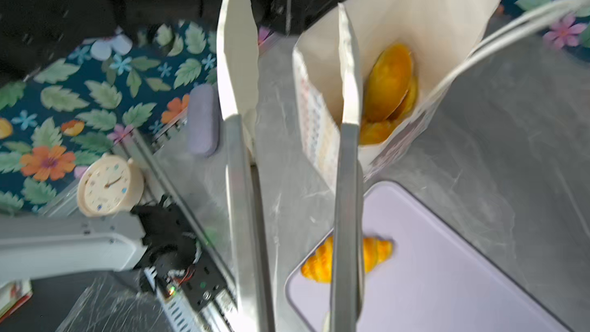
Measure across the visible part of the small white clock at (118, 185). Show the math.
True size ≈ 13.5 cm
Opposite edges: (78, 185), (143, 185)
Size in the image = 143 − 78 = 65 px
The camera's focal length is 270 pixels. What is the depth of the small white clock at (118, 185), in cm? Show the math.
Depth = focal length × true size / size in the image = 270 × 13.5 / 65 = 56.1 cm
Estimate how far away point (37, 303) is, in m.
0.546
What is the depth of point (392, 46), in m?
0.393
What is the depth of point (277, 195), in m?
0.528
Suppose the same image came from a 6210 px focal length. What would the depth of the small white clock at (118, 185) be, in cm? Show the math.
Depth = focal length × true size / size in the image = 6210 × 13.5 / 65 = 1289.8 cm
